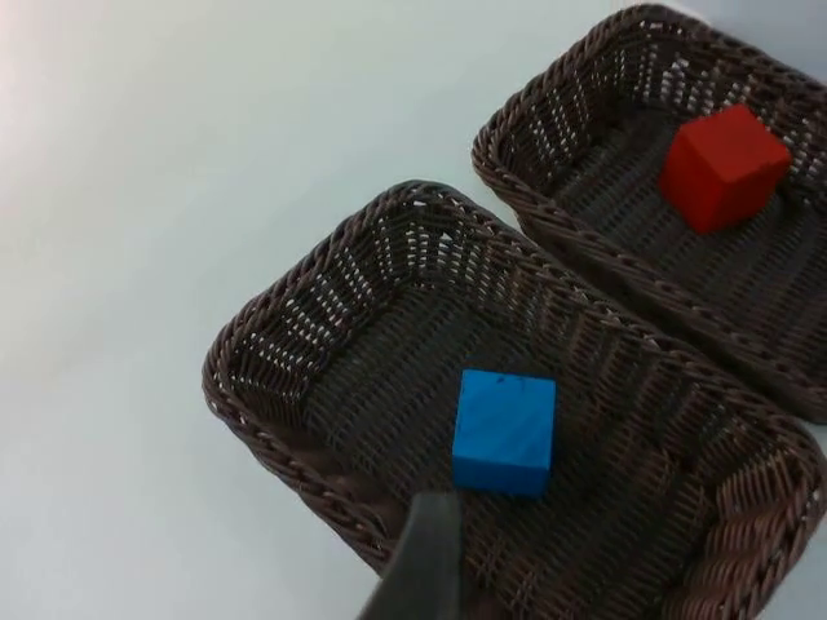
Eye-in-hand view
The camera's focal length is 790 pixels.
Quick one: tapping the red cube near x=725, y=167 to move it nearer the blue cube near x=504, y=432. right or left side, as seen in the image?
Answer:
right
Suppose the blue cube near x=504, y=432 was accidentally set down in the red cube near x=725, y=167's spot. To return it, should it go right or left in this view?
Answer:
left
